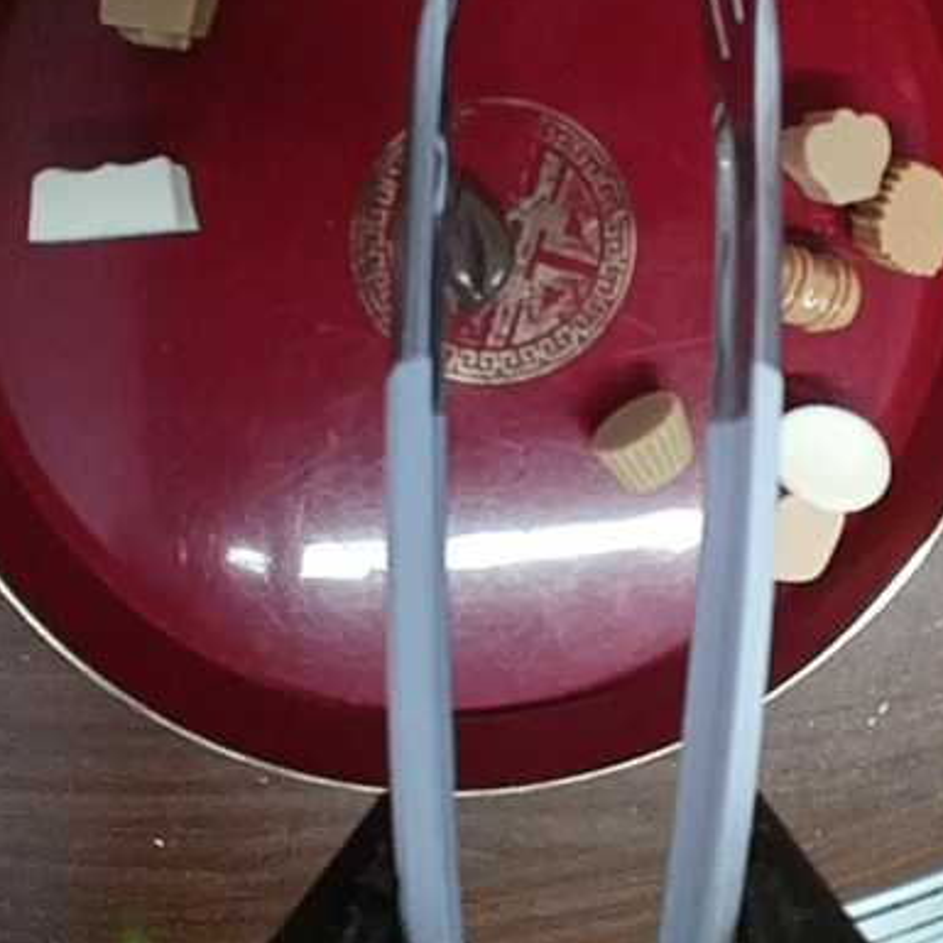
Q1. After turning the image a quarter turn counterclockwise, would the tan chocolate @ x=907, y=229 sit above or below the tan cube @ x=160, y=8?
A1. above

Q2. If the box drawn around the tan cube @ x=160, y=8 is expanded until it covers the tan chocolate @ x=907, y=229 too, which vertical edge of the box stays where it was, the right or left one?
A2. left

